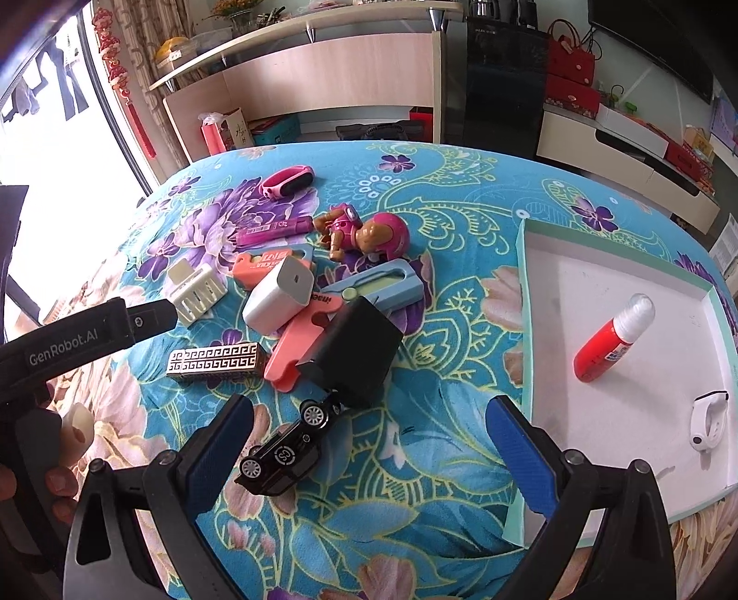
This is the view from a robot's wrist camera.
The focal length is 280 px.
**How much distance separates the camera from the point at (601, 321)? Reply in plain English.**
About 6.7 inches.

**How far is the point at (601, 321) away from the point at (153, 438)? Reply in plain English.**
I get 14.2 inches.

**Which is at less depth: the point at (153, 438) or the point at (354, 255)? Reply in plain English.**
The point at (153, 438) is nearer.

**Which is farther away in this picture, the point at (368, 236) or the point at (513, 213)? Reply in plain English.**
The point at (513, 213) lies farther out.

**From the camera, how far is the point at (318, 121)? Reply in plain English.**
Estimated at 55.5 inches.

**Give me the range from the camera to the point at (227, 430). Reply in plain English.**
The point at (227, 430) sits about 3.3 inches away.

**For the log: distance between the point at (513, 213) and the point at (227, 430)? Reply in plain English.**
About 11.4 inches.

